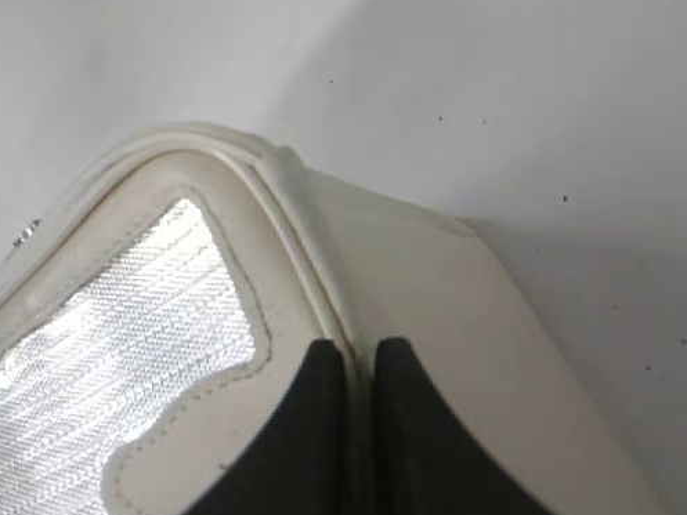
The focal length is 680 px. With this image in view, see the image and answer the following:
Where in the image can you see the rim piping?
(286, 234)

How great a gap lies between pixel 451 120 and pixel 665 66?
0.259ft

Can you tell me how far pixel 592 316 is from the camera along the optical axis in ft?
0.754

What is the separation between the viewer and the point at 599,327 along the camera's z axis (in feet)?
0.749

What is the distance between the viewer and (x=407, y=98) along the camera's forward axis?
282mm

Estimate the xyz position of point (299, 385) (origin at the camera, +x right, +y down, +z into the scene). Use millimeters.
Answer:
(-6, 19, 100)

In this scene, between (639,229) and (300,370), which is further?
(639,229)

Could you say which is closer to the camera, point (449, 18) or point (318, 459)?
point (318, 459)

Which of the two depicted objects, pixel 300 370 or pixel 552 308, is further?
pixel 552 308

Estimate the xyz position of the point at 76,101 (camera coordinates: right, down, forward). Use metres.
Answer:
(-0.160, -0.094, 0.417)

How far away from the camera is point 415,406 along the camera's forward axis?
0.093 meters

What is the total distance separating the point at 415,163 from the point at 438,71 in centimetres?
3.9

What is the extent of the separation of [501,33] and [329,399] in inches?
8.10

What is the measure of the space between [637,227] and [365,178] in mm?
112

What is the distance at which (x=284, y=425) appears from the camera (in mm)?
89

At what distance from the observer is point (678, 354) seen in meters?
0.214

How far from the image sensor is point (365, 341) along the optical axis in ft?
0.399

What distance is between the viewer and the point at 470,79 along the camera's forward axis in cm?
26.6
